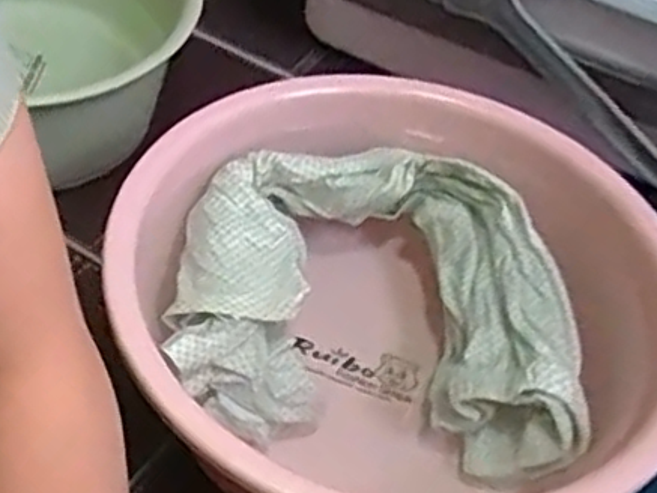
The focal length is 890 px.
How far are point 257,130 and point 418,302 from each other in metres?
0.16

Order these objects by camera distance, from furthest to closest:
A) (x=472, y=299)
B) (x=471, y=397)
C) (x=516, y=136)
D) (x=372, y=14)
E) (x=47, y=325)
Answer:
1. (x=372, y=14)
2. (x=516, y=136)
3. (x=472, y=299)
4. (x=471, y=397)
5. (x=47, y=325)

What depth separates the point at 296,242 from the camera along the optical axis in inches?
22.77

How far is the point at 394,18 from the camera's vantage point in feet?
2.75

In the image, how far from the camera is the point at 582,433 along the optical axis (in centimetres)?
52.8

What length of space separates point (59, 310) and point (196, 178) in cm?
31.5

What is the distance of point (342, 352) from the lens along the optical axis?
23.53 inches

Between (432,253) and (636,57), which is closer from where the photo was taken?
(432,253)

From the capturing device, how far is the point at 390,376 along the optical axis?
0.59 m

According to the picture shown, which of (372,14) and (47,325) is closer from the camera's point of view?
(47,325)

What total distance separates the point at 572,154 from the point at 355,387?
0.22 m

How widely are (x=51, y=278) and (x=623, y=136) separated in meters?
0.57

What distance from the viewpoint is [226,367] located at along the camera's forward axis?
0.51m

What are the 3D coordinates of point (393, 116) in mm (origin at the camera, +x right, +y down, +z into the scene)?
(44, -93, 662)

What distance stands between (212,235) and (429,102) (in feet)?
0.63

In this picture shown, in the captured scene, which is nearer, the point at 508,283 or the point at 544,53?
the point at 508,283

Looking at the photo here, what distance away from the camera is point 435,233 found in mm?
621

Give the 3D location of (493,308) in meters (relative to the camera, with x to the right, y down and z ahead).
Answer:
(0.101, 0.040, 0.577)

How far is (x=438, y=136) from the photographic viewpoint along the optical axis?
0.66m

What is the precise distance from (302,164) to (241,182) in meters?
0.05

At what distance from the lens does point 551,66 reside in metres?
0.76

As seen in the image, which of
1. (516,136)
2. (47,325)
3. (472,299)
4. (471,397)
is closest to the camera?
(47,325)

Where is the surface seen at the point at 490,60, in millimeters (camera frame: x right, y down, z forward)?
(133, -156, 795)
